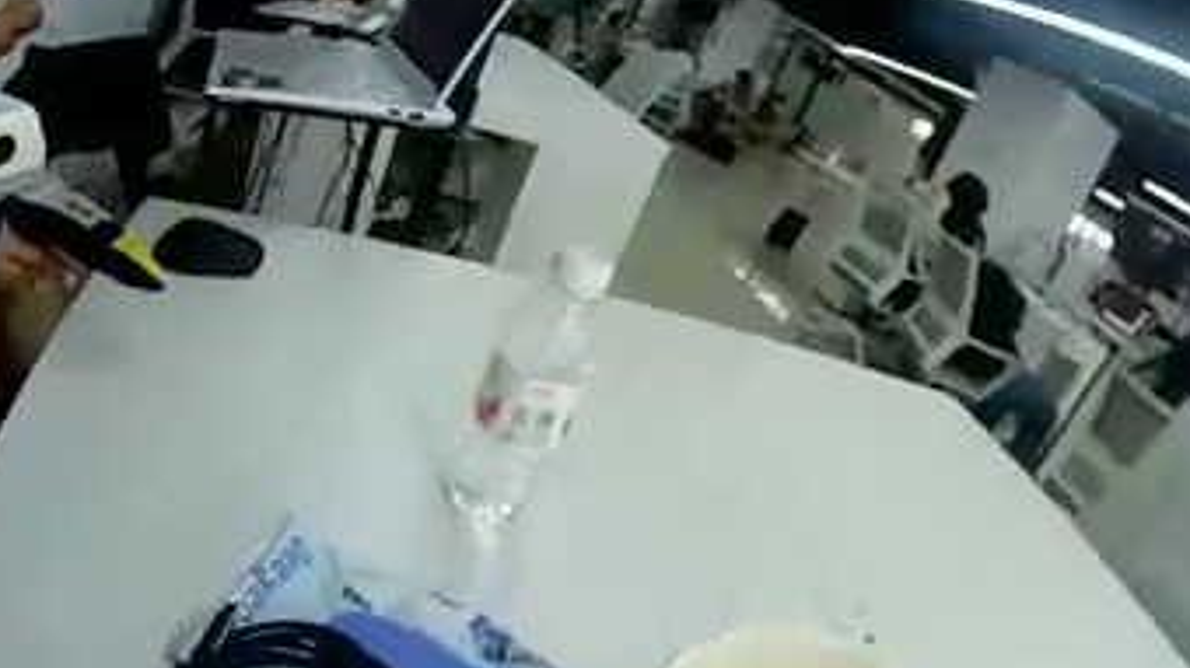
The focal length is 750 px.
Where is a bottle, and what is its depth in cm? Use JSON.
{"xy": [533, 375], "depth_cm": 40.5}
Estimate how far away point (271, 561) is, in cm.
33.2
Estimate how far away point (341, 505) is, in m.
0.42
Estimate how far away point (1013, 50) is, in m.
4.21
